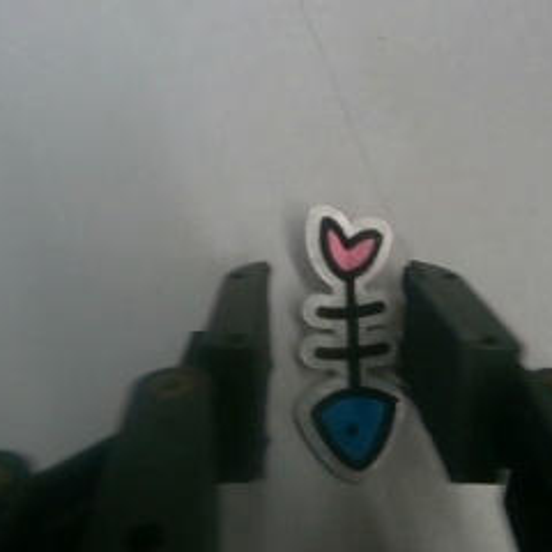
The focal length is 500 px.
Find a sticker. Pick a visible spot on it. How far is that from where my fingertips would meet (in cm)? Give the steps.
Where the fingertips would meet: at (333, 304), depth: about 11.2 cm
Sticker: at (346, 410), depth: about 10.4 cm
Ahead = object depth - fingertip depth = 10.4 - 11.2 = -0.8 cm
Right of the fingertips: about 0.2 cm
Down from the fingertips: about 2.1 cm
Straight-line distance = sqrt(ahead^2 + right^2 + down^2) = sqrt((-0.8)^2 + 0.2^2 + 2.1^2) = 2.3 cm
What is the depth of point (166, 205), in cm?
11.7
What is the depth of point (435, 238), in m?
0.115
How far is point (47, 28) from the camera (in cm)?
12.7
